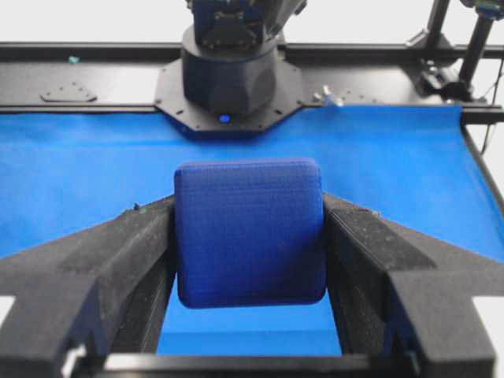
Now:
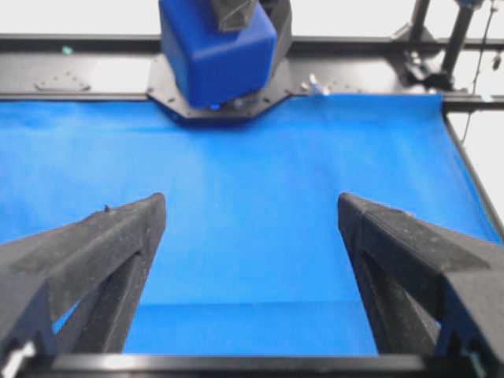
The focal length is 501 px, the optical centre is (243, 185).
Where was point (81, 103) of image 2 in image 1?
[88, 115]
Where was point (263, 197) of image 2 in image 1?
hidden
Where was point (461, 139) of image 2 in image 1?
[481, 152]
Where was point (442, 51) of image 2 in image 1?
[460, 59]
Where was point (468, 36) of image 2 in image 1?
[488, 43]
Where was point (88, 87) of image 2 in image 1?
[95, 98]
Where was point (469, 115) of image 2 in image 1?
[488, 127]
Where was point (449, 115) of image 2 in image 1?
[468, 127]
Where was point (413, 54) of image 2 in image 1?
[430, 62]
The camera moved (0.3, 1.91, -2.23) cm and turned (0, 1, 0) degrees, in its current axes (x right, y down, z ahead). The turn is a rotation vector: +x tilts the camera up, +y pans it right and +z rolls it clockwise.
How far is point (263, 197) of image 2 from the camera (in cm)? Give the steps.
In image 1: hidden, so can't triangulate
Estimated depth ~ 58.2 cm
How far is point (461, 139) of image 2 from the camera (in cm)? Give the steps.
In image 1: (481, 152)
Lens distortion: small
With the camera's turn undone = (481, 152) rotated by (0, -1, 0) degrees = (470, 152)
Disparity in y = 152 - 139 = 13 px
Pixels from centre = 152 - 185 = -33 px
Depth = (focal length * move down - pixels from centre * move ahead) / disparity = (501 * 1.91 - (-33) * (-2.23)) / 13 = (956.91 - 73.59) / 13 = 883.32 / 13 = 67.9 cm
